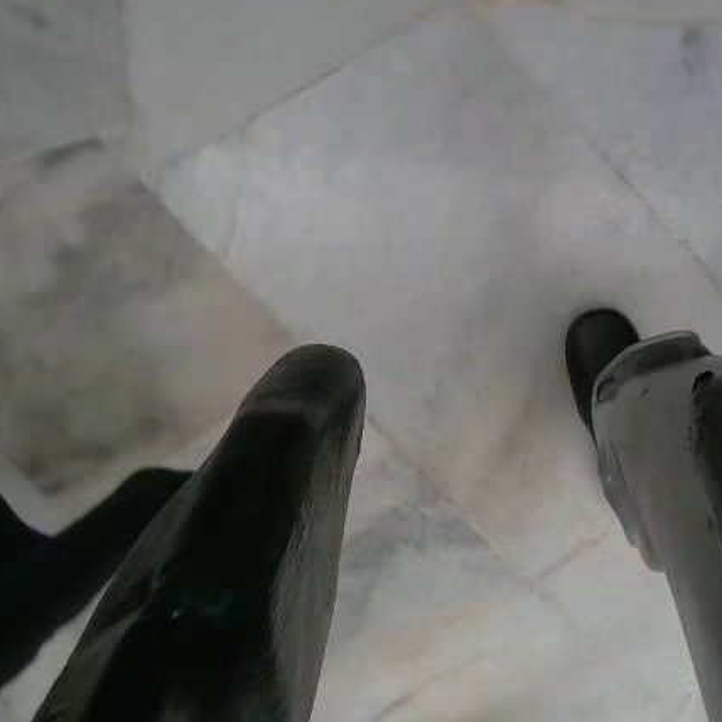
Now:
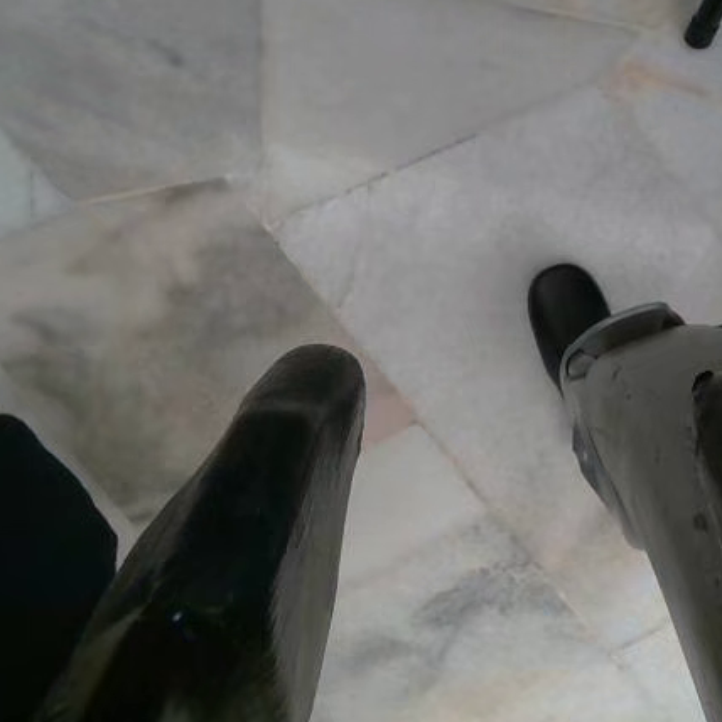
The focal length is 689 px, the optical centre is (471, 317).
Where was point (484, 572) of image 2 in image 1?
[395, 510]
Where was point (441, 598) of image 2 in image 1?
[356, 540]
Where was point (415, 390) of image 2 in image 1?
[308, 331]
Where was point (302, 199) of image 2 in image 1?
[178, 150]
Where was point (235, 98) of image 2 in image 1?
[101, 56]
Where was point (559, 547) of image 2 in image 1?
[467, 477]
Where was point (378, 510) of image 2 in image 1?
hidden
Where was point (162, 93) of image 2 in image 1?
[29, 58]
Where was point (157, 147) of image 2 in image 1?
[30, 112]
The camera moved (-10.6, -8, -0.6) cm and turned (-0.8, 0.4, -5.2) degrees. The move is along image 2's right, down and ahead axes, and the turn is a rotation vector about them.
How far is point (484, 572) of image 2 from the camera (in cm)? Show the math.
Match in image 1: (395, 510)
Lens distortion: small
Without the rotation = (395, 510) rotated by (0.8, -0.4, 5.2) degrees = (374, 492)
Parallax in x = 374 - 484 = -110 px
Pixels from centre = 374 - 471 = -97 px
Depth = (focal length * move right - pixels from centre * move ahead) / parallax = (689 * (-10.6) - (-97) * (-0.6)) / (-110) = (-7303.4 - 58.2) / (-110) = -7361.6 / (-110) = 66.9 cm
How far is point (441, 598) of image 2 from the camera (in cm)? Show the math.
Match in image 1: (356, 540)
Lens distortion: small
Without the rotation = (356, 540) rotated by (0.8, -0.4, 5.2) degrees = (332, 518)
Parallax in x = 332 - 441 = -109 px
Pixels from centre = 332 - 471 = -139 px
Depth = (focal length * move right - pixels from centre * move ahead) / parallax = (689 * (-10.6) - (-139) * (-0.6)) / (-109) = (-7303.4 - 83.4) / (-109) = -7386.8 / (-109) = 67.8 cm
